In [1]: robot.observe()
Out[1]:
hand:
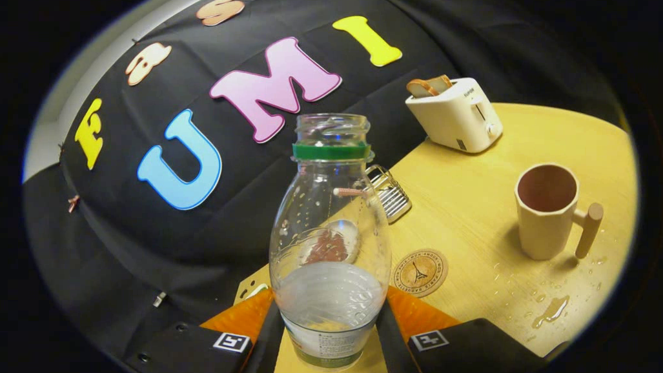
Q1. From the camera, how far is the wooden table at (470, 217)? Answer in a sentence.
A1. Its depth is about 12.2 inches.

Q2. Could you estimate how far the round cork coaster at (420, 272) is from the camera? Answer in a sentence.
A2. The camera is 11.3 inches from the round cork coaster at (420, 272).

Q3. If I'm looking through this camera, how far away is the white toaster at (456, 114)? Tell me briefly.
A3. Maybe 14.2 inches.

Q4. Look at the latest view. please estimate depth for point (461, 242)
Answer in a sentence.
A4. The depth is 11.2 inches.

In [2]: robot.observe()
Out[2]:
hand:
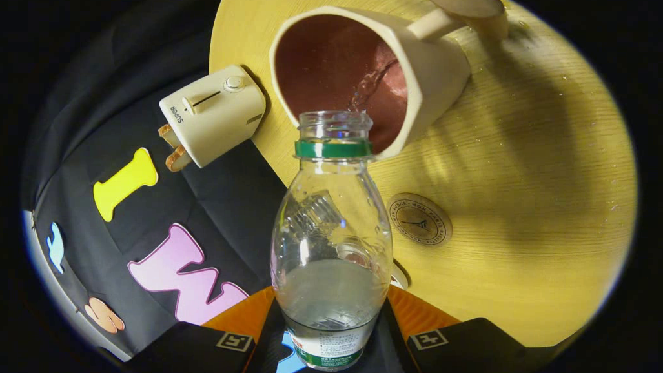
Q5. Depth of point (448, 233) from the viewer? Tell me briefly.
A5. 9.6 inches or so.

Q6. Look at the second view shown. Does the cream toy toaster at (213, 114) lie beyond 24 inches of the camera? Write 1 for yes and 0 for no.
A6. 0

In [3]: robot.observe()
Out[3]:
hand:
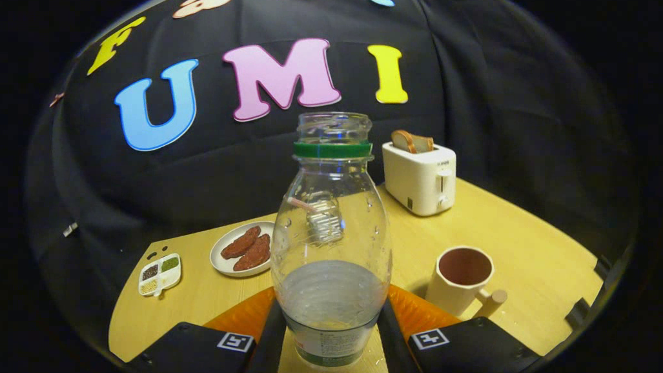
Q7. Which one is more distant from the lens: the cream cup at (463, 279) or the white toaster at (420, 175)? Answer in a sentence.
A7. The white toaster lies farther out.

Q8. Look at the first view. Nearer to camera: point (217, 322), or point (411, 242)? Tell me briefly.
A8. Going with point (217, 322).

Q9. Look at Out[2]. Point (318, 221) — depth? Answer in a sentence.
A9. It's roughly 3.2 inches from the lens.

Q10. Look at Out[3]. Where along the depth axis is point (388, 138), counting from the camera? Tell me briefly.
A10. Somewhere near 31.1 inches.

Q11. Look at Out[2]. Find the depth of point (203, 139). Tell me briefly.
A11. Close to 10.9 inches.

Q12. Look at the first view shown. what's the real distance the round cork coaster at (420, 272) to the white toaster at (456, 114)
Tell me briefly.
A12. approx 14.1 inches

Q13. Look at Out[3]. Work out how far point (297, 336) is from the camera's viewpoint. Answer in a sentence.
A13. The depth is 3.7 inches.

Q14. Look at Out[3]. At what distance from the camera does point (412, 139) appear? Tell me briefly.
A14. 18.8 inches or so.

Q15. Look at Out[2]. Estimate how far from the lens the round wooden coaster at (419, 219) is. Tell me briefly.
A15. Looks like 10.6 inches.

